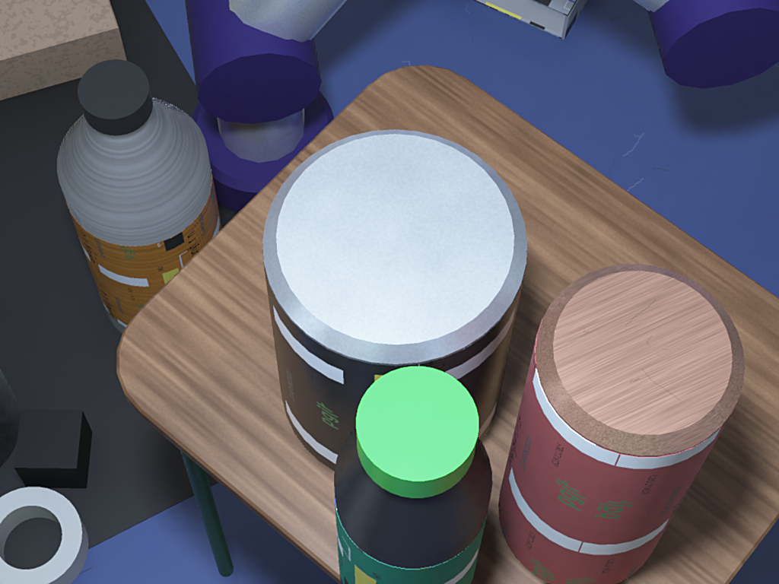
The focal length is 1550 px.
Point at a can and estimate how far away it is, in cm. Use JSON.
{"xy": [615, 420], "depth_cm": 38.1}
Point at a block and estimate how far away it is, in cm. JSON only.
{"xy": [53, 449], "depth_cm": 75.5}
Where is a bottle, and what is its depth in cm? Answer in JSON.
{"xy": [412, 484], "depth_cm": 37.5}
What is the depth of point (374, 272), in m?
0.425
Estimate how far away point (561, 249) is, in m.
0.553
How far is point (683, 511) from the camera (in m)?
0.511
